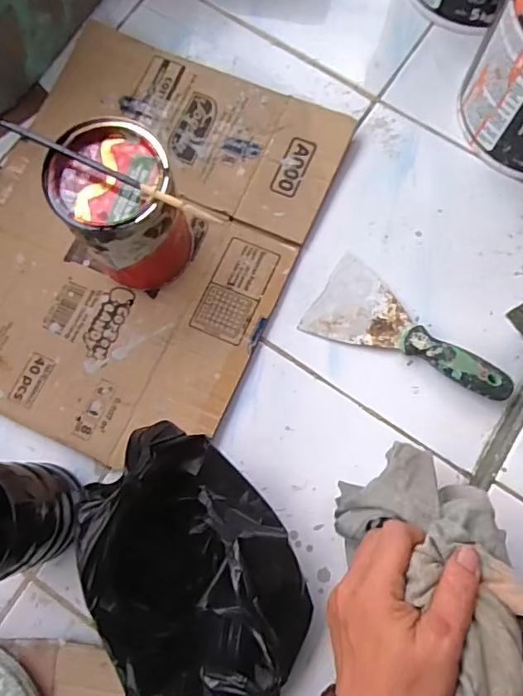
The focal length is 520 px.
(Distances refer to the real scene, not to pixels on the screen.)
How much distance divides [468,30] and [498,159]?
17.8cm

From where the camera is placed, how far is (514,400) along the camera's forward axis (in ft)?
1.64

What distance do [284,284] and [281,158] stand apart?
0.14 m

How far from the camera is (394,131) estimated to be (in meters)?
0.58

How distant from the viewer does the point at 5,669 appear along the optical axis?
44.8cm

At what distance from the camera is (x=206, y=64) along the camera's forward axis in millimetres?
608

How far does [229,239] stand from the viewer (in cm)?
55.0

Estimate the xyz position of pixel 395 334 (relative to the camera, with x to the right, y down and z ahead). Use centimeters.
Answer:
(13.2, -1.4, 51.8)

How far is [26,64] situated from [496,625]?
693 mm

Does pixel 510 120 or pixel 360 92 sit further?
pixel 360 92

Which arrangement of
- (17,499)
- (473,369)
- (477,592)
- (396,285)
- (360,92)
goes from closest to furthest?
(477,592)
(17,499)
(473,369)
(396,285)
(360,92)

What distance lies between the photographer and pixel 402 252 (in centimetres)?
55.0

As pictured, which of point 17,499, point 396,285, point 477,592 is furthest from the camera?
point 396,285

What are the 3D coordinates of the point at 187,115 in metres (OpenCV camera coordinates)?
(-0.083, -0.261, 0.587)

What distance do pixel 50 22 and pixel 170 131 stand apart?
0.18m

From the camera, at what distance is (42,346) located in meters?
0.52

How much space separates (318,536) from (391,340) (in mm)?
200

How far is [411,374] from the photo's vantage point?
1.693ft

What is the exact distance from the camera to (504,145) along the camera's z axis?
1.756 ft

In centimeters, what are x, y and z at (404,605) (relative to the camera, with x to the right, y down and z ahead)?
(8.3, 14.9, 30.3)

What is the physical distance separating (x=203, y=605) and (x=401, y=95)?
56.4 centimetres

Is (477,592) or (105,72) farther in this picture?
(105,72)

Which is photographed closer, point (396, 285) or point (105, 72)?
point (396, 285)
